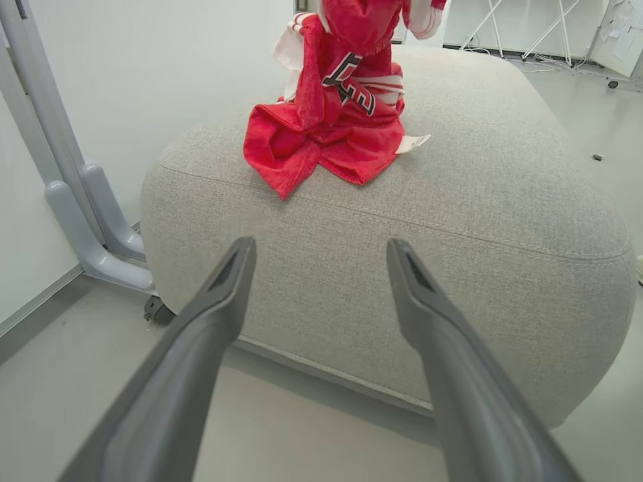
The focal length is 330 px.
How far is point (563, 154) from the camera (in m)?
0.347
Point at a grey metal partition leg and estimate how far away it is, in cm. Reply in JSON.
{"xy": [84, 221], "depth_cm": 54.9}
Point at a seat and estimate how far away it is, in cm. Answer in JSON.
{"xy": [451, 221], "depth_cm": 28.1}
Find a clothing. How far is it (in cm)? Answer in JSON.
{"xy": [337, 120], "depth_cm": 34.5}
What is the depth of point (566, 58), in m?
2.139
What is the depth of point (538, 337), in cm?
26.8
